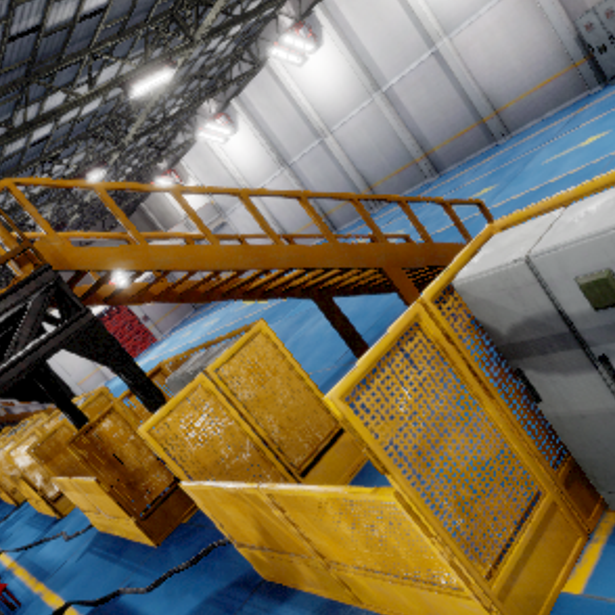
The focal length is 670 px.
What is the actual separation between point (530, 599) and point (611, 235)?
259 cm

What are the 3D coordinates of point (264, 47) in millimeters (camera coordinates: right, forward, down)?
(-1677, 29303, -11196)

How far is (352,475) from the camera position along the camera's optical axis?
8.46 meters

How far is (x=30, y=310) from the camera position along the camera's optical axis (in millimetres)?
7363

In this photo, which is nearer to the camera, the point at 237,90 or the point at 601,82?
the point at 601,82

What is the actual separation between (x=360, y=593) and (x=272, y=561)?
1500mm

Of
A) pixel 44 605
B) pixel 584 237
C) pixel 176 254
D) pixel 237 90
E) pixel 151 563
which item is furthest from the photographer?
pixel 237 90

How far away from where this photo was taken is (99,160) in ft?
84.7

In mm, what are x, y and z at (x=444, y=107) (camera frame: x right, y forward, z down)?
(5227, 24707, -7479)

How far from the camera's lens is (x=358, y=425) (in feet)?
13.1

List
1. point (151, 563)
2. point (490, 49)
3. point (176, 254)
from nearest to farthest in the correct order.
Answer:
point (176, 254)
point (151, 563)
point (490, 49)

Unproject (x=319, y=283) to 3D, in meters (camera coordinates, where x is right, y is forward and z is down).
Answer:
(0.25, 11.13, -0.40)

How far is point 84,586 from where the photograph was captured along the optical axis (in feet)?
39.1

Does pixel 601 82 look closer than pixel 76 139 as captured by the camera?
Yes

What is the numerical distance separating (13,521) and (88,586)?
1247 cm

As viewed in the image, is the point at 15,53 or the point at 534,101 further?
the point at 534,101

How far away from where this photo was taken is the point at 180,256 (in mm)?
8485

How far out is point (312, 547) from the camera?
19.1ft

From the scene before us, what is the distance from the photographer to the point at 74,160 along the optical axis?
2870 cm

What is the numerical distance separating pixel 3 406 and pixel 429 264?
39671 mm

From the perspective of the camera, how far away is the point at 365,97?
27.1 m

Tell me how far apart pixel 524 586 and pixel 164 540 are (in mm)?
7992

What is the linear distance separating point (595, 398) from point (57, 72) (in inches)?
698
